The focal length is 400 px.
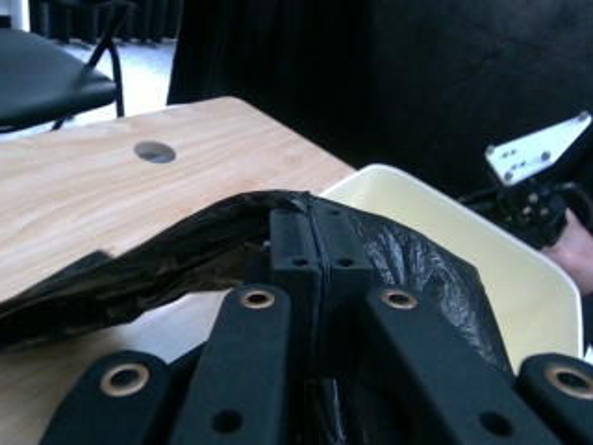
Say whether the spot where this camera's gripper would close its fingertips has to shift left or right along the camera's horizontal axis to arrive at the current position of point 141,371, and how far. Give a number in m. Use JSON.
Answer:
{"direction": "left", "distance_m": 0.024}

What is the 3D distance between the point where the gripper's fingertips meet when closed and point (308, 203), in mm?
18

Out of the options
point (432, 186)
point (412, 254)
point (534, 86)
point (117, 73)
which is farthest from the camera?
point (432, 186)

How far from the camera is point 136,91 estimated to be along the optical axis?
6.204 ft

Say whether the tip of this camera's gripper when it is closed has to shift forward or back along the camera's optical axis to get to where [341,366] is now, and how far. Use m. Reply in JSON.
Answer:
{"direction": "back", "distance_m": 0.028}

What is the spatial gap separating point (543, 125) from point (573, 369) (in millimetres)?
1318

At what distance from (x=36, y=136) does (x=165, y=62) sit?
2.091 m

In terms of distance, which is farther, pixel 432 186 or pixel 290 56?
pixel 290 56

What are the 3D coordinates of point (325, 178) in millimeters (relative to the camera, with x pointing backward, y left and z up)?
(-574, -39, 61)

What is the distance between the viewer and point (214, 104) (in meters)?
0.637

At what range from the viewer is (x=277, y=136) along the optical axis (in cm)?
62.7

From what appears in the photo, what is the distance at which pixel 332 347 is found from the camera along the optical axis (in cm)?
8.5

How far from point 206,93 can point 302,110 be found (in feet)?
1.236

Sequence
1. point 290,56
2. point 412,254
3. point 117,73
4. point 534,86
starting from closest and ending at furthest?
point 412,254 < point 117,73 < point 534,86 < point 290,56

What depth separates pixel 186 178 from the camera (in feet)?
1.508

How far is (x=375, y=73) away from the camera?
136.7 cm

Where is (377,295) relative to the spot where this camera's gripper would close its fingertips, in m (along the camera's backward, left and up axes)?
(0.036, -0.014, -0.006)

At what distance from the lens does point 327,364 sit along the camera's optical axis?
86 mm

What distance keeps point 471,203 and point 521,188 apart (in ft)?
0.260

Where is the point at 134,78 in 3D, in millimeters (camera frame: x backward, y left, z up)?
(-1981, 824, 729)

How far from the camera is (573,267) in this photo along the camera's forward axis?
1.286 feet

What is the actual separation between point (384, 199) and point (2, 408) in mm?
291

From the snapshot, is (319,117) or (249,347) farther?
(319,117)

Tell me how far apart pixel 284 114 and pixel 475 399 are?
5.315ft

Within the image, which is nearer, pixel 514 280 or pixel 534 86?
pixel 514 280

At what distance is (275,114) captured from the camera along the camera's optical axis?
1.629 meters

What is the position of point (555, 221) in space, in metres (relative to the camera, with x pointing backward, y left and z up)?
(-0.370, -0.227, 0.001)
